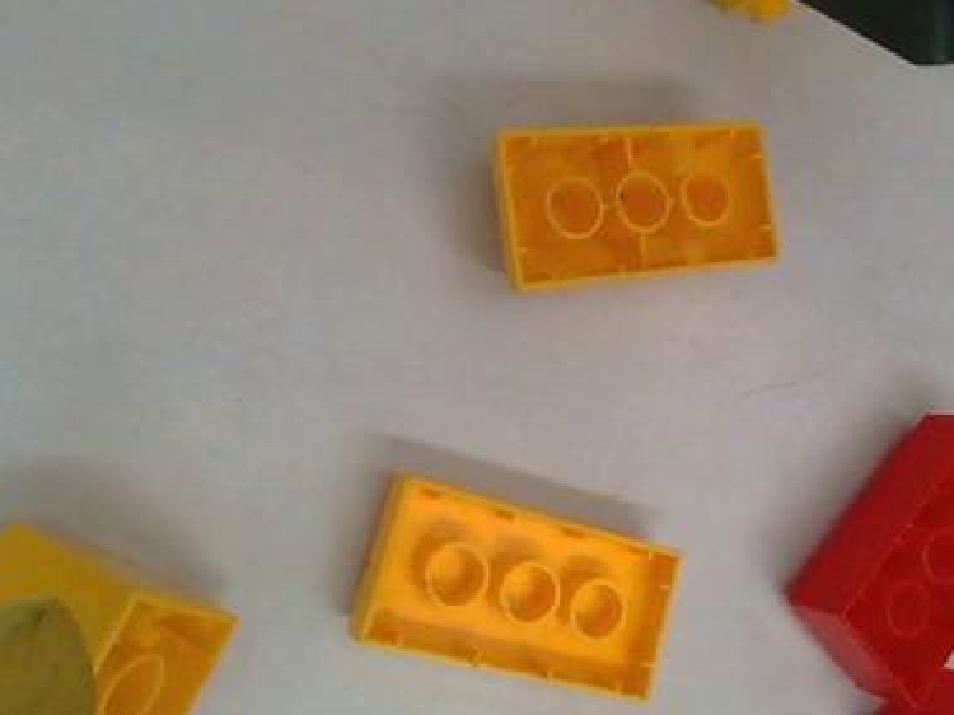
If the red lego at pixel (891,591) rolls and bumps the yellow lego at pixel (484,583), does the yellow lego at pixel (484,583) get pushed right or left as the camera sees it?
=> Left
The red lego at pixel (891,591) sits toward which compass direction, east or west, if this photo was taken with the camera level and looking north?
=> East
